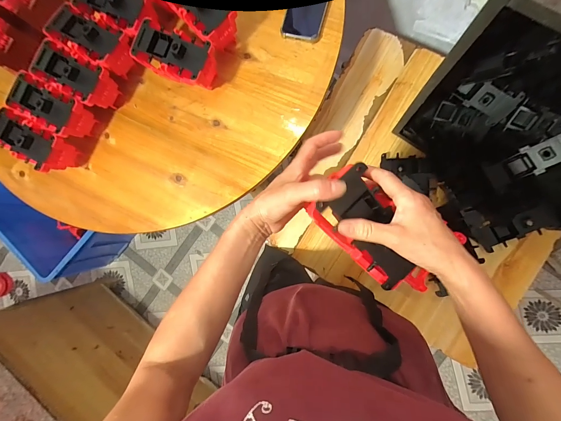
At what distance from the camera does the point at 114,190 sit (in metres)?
0.60

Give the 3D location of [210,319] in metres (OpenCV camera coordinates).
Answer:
(-0.081, 0.127, 0.307)

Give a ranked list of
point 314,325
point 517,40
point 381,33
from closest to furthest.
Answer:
1. point 314,325
2. point 517,40
3. point 381,33

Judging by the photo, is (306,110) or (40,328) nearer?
(306,110)

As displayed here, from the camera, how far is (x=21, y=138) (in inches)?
20.58

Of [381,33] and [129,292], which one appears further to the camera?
[129,292]

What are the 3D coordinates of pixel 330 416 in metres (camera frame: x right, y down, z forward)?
(0.033, 0.137, 0.176)

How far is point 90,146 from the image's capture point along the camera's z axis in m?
0.62

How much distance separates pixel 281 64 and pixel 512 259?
2.306 feet

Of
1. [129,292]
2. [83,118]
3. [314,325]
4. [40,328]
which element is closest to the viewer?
[314,325]

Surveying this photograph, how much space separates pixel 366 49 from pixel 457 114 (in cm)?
29.6

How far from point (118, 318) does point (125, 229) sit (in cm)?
73.4

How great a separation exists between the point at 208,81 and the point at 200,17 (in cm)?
10.9

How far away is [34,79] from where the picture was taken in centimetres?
55.2

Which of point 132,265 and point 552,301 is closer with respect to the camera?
point 552,301

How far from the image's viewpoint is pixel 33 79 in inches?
21.74

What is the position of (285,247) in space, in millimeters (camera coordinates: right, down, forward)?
(14, 101, 716)

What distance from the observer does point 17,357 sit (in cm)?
79.6

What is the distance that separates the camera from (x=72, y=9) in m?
0.54

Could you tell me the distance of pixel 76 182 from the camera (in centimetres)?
61.5

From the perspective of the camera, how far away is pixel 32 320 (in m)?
0.87

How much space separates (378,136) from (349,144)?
7.5 cm

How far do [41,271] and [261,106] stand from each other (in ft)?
4.09
